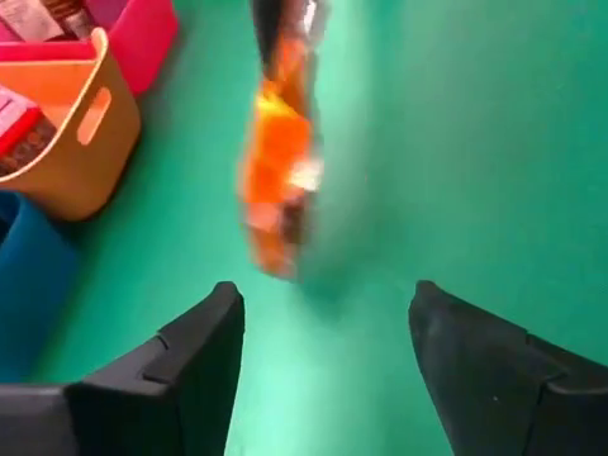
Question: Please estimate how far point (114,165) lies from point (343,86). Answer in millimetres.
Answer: 204 mm

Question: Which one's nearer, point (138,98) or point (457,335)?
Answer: point (457,335)

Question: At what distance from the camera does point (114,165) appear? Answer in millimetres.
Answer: 332 mm

